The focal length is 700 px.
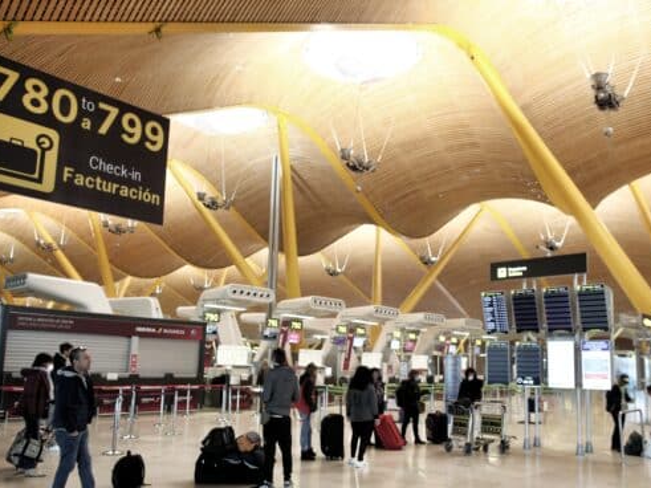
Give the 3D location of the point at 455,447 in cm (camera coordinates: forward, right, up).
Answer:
(1290, 241, -377)

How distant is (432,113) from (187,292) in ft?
173

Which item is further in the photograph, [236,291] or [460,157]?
[460,157]

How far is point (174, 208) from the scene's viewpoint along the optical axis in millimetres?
39986

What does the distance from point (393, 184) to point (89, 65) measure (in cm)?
1652

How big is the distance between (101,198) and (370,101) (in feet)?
60.4

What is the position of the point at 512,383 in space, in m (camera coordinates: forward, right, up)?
(14.77, 3.99, -2.98)

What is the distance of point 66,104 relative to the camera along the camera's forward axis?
24.2ft

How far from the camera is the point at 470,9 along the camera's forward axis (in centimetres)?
1731

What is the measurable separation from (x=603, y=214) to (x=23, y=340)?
30.3 metres

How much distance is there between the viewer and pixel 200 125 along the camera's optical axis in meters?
30.2

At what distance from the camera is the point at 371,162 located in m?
24.3

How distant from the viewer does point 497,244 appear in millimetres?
46567

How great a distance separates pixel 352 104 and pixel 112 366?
12.1m

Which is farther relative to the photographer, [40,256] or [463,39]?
[40,256]

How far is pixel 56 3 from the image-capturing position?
10.1m

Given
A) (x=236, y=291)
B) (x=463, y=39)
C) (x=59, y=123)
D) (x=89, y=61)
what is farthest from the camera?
(x=236, y=291)

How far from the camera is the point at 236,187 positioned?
3416 cm

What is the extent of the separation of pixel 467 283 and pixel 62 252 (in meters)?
29.6

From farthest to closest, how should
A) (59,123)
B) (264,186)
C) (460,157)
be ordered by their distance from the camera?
1. (264,186)
2. (460,157)
3. (59,123)

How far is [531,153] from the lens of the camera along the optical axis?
1887cm

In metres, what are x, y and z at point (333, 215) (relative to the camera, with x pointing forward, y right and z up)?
(35.84, 0.42, 1.45)
